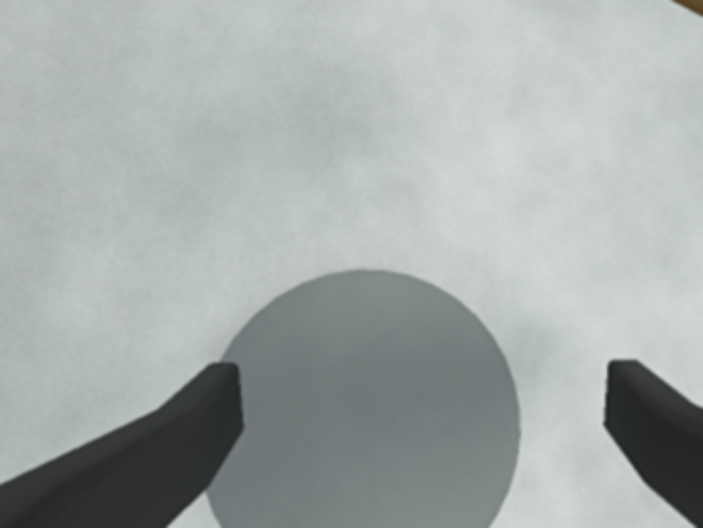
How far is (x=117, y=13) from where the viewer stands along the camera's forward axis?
17.9 cm

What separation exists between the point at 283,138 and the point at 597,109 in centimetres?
11.3

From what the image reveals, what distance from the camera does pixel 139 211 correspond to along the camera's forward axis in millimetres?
172

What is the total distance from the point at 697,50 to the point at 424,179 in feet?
0.409

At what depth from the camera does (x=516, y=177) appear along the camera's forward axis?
0.189m

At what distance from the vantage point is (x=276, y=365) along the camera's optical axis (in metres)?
0.167

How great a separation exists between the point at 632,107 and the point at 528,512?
148 millimetres

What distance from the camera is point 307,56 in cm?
18.5

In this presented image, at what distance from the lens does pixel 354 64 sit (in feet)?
0.611

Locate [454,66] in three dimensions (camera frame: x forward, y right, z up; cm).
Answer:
(19.1, 3.6, 6.8)

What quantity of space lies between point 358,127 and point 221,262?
6.1cm

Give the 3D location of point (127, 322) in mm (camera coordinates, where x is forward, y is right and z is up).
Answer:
(168, -63, -17)

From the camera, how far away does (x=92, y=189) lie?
6.76 inches

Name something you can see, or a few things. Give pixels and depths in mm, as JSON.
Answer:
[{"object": "coaster", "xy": [366, 436], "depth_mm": 168}]

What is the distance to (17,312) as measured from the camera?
0.542 feet
